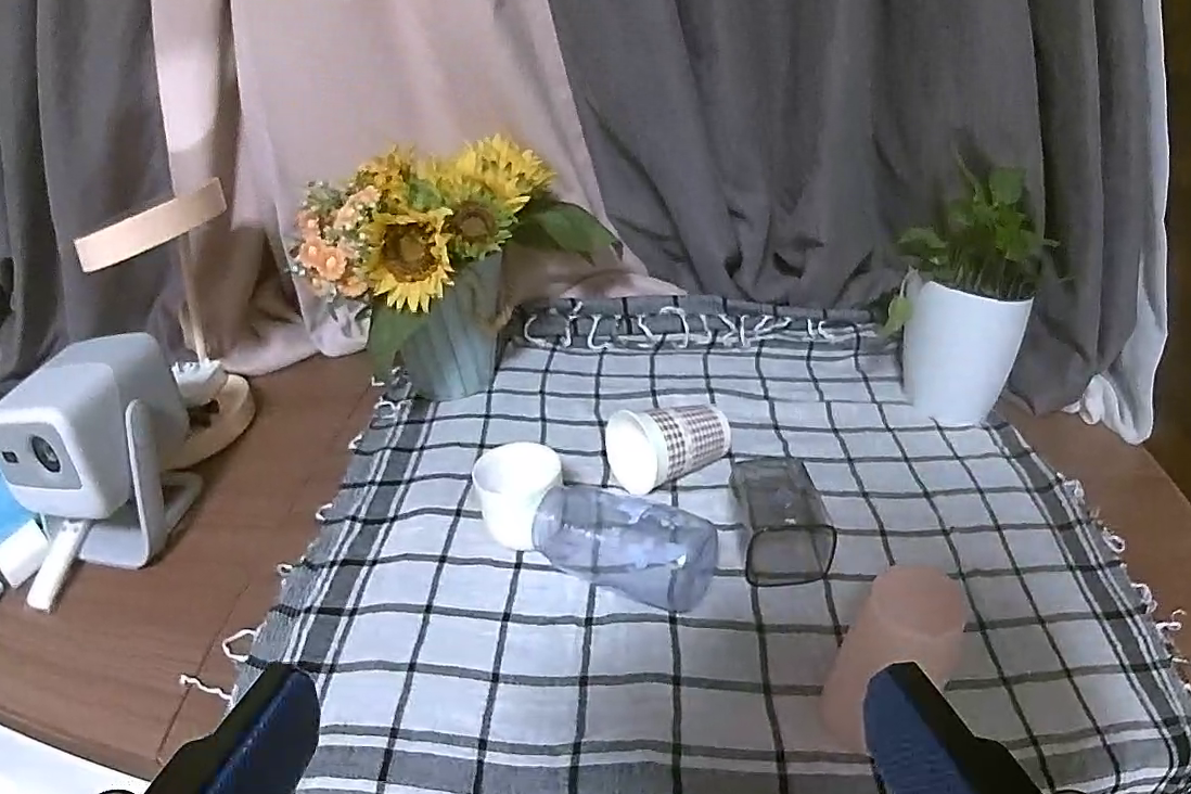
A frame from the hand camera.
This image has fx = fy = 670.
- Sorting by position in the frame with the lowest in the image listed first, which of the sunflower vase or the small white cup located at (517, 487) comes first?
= the small white cup
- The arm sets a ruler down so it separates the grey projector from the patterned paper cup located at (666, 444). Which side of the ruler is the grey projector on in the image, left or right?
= left
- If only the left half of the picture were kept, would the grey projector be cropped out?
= no
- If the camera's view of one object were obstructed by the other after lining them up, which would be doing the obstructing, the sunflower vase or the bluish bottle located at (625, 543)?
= the bluish bottle
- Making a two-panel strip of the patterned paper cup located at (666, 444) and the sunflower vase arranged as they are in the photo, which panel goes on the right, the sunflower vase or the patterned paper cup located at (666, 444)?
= the patterned paper cup
